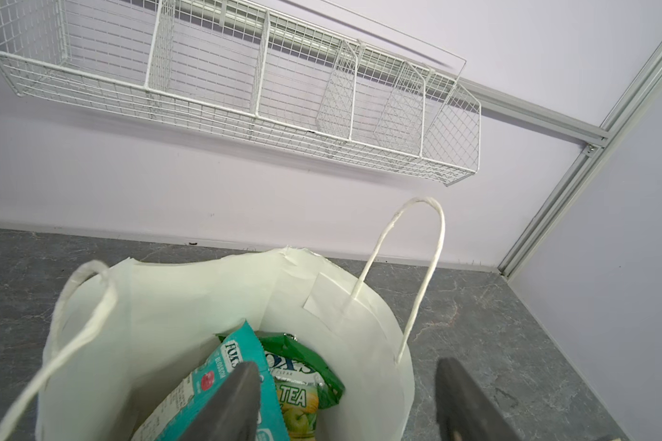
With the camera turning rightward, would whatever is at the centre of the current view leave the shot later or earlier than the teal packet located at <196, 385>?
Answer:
later
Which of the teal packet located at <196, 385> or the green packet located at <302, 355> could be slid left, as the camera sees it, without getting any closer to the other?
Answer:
the teal packet
